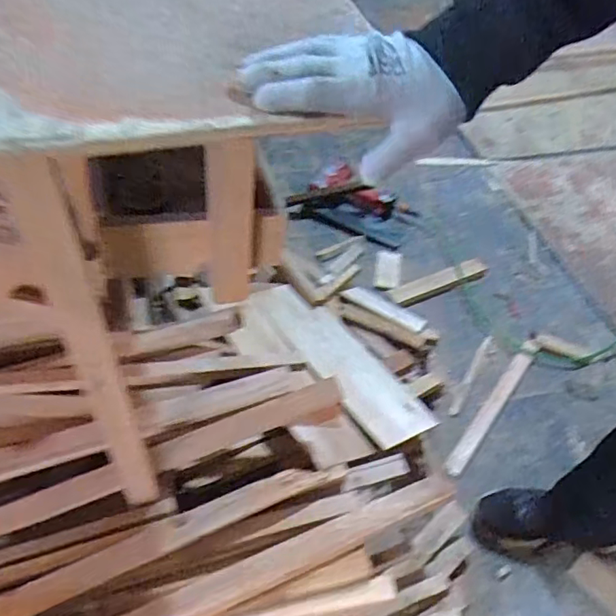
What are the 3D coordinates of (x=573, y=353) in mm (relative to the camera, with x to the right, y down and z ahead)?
(627, 107, 1274)

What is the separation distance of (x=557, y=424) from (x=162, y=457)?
832 mm

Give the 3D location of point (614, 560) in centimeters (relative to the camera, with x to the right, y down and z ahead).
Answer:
(55.9, 46.1, 98.5)

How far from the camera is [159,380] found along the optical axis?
35.42 inches

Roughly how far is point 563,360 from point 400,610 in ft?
2.368

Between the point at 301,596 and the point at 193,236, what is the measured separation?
1.674 feet

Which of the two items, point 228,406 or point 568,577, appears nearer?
point 228,406

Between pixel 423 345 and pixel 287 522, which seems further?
pixel 423 345

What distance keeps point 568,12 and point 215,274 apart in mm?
404

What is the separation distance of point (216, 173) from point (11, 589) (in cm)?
64.3

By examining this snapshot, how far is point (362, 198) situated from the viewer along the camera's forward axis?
1556mm

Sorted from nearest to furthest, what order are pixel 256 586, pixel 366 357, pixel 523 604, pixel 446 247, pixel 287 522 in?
1. pixel 256 586
2. pixel 287 522
3. pixel 523 604
4. pixel 366 357
5. pixel 446 247

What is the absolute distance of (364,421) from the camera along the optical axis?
100.4 centimetres

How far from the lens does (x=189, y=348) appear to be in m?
0.976

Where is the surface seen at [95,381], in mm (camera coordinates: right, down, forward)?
(-353, 122, 898)

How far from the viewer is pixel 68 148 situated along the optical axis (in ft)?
1.175

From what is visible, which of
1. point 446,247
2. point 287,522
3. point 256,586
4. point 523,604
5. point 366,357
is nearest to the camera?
point 256,586

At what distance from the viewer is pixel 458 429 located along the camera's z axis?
1.137 m

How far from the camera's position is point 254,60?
38.6cm

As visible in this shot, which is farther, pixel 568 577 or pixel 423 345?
pixel 423 345

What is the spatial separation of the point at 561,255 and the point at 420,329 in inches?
20.19

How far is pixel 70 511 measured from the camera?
802mm

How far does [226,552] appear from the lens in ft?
2.615
